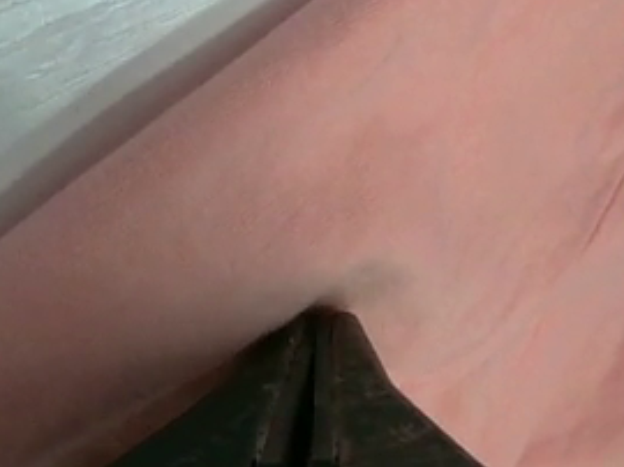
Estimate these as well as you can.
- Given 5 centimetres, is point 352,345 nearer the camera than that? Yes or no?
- no
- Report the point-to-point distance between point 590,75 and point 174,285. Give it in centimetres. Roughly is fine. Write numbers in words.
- nine centimetres
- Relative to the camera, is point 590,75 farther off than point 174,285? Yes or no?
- yes
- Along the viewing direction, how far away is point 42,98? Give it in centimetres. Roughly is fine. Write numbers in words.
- ten centimetres
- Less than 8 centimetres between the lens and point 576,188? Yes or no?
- no
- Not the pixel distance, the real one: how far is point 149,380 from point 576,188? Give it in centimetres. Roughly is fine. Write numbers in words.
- ten centimetres
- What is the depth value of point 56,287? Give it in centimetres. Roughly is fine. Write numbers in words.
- eleven centimetres
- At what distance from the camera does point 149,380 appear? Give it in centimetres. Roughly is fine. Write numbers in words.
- thirteen centimetres
